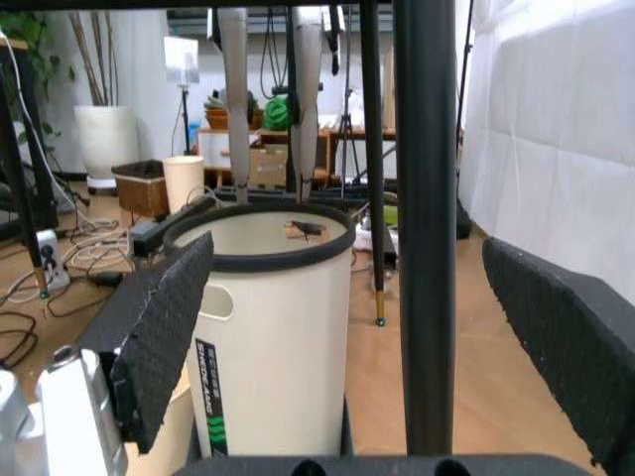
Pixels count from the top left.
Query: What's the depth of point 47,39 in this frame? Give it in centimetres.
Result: 256.6 centimetres
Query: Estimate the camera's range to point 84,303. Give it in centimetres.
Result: 116.0 centimetres
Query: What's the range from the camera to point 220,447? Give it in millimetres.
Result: 354 millimetres
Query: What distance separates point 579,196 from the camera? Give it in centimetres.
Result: 92.8 centimetres
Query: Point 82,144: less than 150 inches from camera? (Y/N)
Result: Y
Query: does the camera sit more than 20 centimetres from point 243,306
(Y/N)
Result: Y
